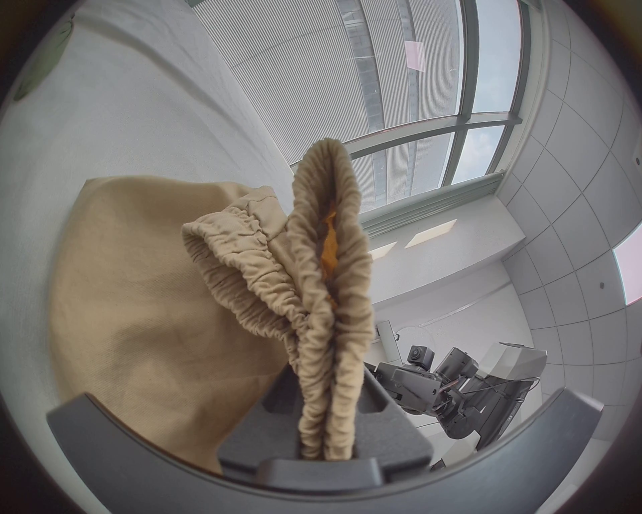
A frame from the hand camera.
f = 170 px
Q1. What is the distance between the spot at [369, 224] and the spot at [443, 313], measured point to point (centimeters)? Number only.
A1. 178

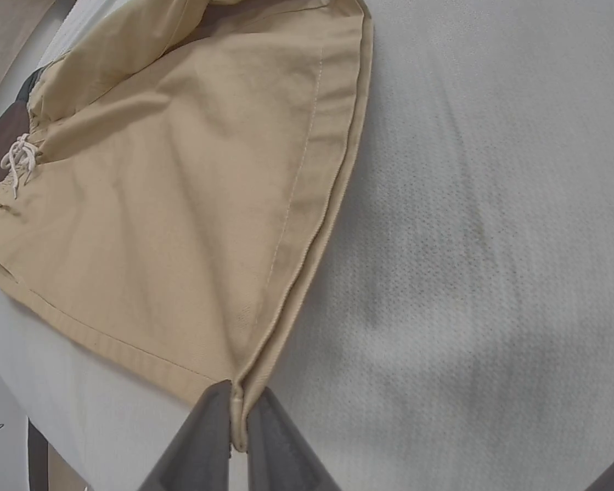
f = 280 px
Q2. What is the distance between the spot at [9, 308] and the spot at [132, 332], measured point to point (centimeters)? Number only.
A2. 30

